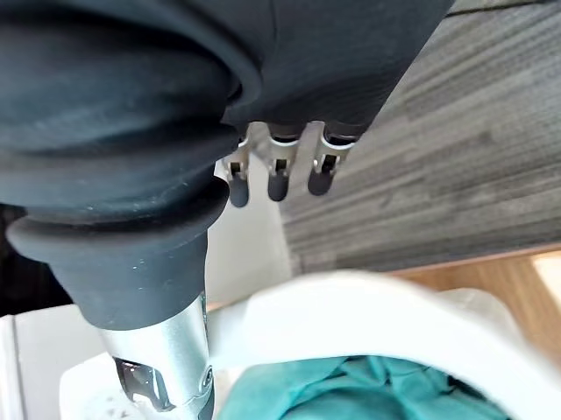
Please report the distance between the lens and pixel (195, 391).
94 mm.
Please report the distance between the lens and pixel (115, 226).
51 mm.
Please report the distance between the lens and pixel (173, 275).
66 mm.
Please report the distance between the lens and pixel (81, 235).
51 mm.
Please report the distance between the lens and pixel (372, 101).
76 mm.
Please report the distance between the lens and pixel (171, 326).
75 mm.
